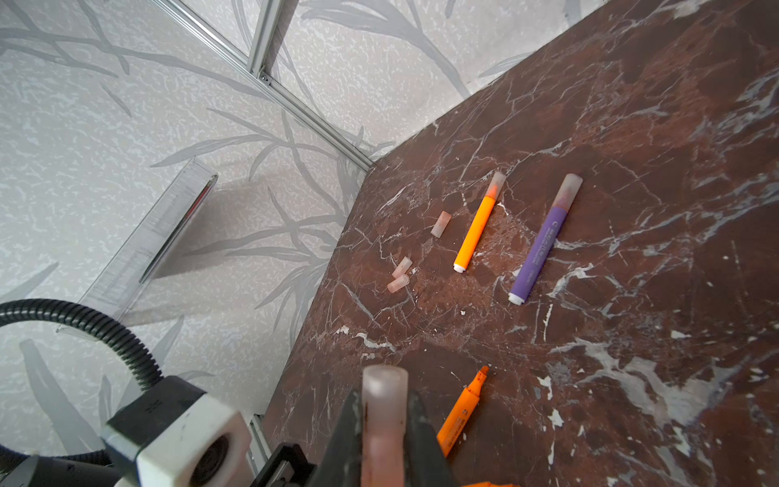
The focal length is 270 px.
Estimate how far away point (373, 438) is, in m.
0.087
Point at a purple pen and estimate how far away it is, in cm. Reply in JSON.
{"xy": [572, 183], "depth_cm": 27.2}
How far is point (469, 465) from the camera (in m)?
0.237
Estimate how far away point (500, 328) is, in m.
0.273
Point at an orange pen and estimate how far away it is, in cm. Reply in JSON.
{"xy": [485, 208], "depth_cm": 35.1}
